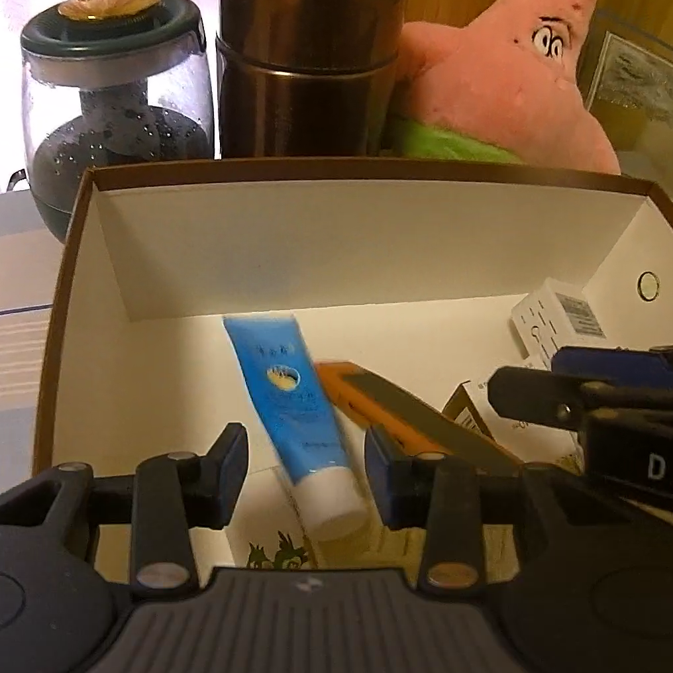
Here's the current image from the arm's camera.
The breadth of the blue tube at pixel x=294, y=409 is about 37 mm.
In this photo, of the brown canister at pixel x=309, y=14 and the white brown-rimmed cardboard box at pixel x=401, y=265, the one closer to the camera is the brown canister.
